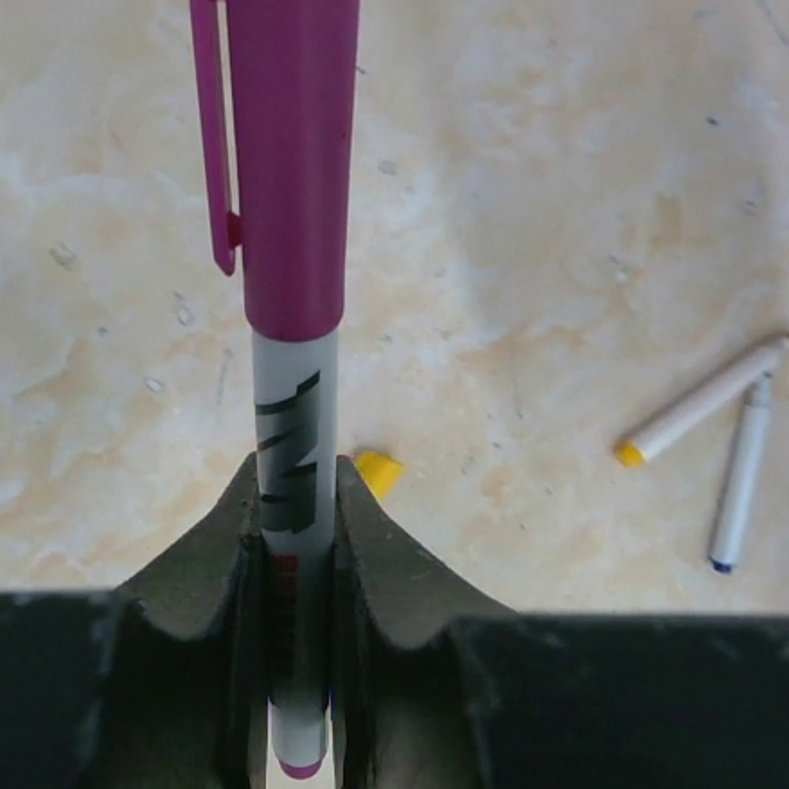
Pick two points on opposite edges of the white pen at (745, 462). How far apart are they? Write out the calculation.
Real span ~ 8.2 cm
Edges: (721, 573), (765, 376)
Span in the image = sqrt((765 - 721)**2 + (573 - 376)**2) = 202 px
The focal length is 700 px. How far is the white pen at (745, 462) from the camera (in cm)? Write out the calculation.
Depth = focal length * real span / span in the image = 700 * 8.2 / 202 = 28.4 cm
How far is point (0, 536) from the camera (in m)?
0.222
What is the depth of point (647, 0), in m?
0.230
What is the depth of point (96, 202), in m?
0.206
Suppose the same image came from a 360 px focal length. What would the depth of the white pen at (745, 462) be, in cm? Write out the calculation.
Depth = focal length * real span / span in the image = 360 * 8.2 / 202 = 14.6 cm
